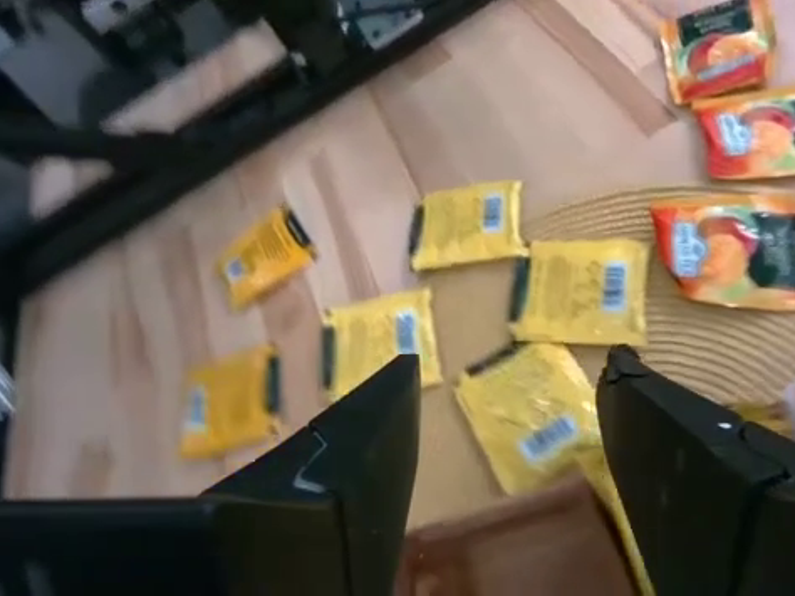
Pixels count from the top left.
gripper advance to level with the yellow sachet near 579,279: 0.19 meters.
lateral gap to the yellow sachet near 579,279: Right by 0.05 meters.
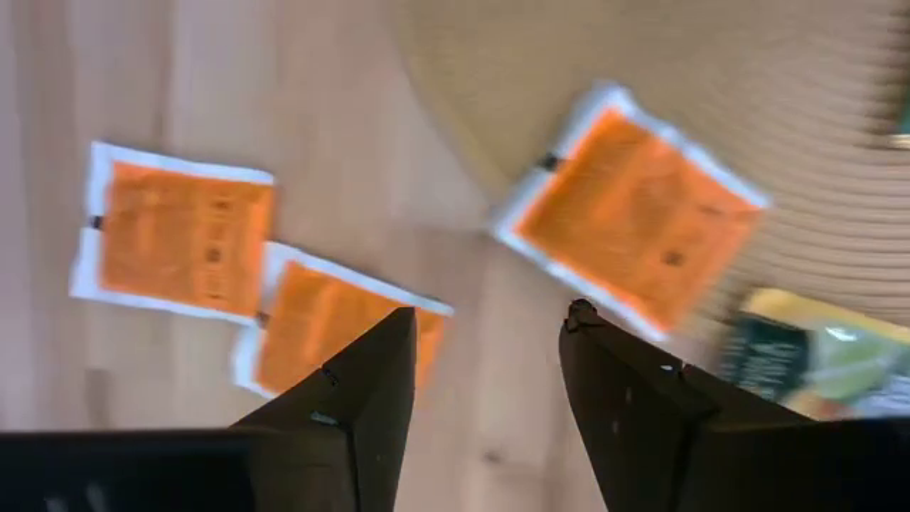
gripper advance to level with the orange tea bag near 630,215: 0.06 meters.
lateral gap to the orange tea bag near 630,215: Right by 0.05 meters.
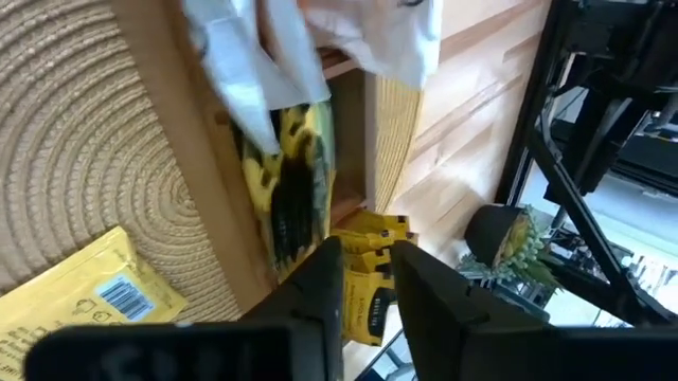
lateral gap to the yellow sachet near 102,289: Left by 0.11 meters.
